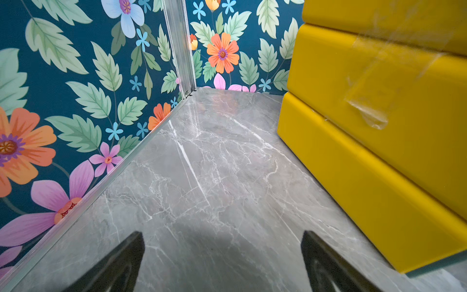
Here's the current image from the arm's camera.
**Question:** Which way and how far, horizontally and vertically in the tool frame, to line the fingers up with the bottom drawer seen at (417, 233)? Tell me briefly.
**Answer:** It's 5.8 in right and 0.9 in down.

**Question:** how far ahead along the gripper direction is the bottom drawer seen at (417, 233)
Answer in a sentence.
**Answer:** In the gripper's forward direction, the gap from the tips to the bottom drawer seen at (417, 233) measures 0.8 in.

